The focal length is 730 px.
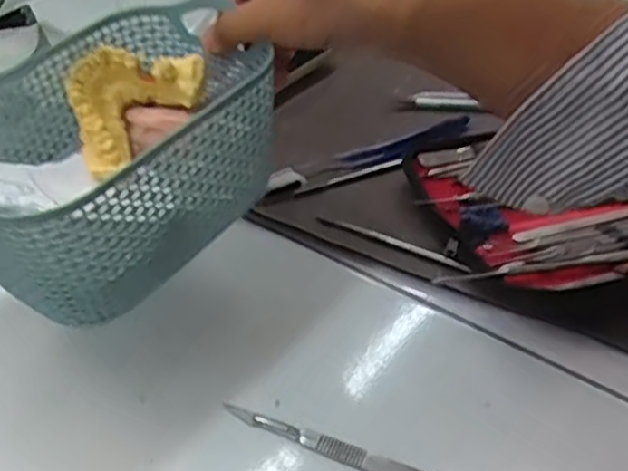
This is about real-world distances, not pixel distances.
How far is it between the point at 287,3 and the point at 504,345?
219 millimetres

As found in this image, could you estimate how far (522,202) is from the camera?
0.371 m

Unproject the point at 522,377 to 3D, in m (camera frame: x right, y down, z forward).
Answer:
(0.110, 0.076, 0.401)

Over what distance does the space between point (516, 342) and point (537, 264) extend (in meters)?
0.052

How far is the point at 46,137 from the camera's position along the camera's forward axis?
1.261ft

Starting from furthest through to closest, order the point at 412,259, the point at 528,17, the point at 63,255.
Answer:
the point at 412,259, the point at 528,17, the point at 63,255

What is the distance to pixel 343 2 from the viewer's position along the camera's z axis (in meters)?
0.328

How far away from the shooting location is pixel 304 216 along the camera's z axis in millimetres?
481

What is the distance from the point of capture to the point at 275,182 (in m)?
0.499

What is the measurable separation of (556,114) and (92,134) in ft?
0.710

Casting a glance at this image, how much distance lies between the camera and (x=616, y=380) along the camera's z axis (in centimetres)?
39.7

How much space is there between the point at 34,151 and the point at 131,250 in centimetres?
10.8

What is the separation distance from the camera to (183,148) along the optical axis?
31.7 centimetres

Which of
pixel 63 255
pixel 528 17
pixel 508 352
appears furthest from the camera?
pixel 508 352

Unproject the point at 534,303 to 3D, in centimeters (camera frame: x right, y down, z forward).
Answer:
(12.3, 3.9, 42.4)

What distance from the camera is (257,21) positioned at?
350 mm

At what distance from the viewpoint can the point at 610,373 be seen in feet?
1.311

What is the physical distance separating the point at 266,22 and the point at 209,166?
75 millimetres

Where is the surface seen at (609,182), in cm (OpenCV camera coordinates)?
(13.1, -2.4, 34.0)

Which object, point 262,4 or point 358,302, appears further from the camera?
point 358,302

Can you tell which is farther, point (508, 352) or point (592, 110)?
point (508, 352)

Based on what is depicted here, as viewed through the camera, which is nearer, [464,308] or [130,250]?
[130,250]

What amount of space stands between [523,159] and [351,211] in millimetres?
158
